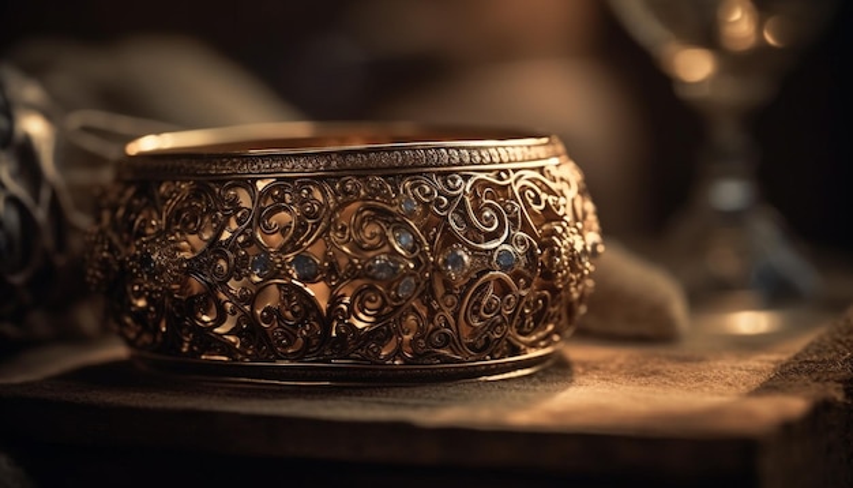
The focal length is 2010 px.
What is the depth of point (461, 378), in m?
0.279
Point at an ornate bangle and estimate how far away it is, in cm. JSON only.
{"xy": [346, 254], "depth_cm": 27.1}
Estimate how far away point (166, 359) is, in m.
0.283
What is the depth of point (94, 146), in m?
0.333
